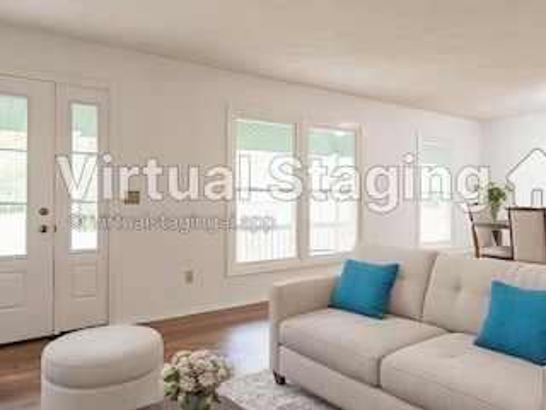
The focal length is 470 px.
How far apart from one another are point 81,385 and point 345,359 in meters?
1.27

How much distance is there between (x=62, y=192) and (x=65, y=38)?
1.25 m

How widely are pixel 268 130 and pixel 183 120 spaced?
1.01 metres

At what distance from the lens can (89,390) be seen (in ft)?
7.89

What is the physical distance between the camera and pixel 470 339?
2.36 meters

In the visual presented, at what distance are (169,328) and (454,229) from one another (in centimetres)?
487

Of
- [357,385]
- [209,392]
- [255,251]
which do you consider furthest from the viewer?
[255,251]

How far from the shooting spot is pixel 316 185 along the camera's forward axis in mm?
5657

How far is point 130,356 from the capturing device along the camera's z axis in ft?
8.08

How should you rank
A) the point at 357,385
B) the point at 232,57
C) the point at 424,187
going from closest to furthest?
the point at 357,385 < the point at 232,57 < the point at 424,187

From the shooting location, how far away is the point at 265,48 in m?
4.09

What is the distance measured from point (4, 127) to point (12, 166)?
0.30 meters

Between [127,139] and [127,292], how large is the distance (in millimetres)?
1343

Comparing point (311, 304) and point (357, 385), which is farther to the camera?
point (311, 304)

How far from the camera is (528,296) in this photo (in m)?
2.09

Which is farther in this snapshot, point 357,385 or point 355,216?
point 355,216

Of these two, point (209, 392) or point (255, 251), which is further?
point (255, 251)

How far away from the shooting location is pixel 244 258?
5.13 metres

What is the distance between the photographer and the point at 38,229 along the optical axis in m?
3.97

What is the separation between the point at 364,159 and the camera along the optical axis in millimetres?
6051

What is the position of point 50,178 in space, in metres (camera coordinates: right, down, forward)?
(-1.73, -0.22, 3.99)

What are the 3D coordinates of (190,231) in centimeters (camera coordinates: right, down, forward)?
(-76, 24, 470)

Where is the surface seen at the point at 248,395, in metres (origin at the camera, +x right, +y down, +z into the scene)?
(-0.12, 1.11, 2.86)
